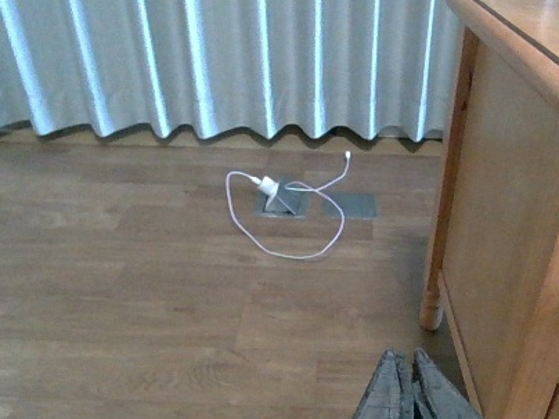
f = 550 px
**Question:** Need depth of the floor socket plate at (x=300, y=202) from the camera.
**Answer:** About 130.1 cm.

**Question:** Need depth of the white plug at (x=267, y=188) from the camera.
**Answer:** About 130.4 cm.

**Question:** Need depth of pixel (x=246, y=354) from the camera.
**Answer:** About 86.2 cm.

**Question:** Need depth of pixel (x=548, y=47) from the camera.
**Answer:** About 36.9 cm.

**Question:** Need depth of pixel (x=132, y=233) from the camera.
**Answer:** About 119.2 cm.

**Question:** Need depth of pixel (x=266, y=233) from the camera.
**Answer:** About 117.7 cm.

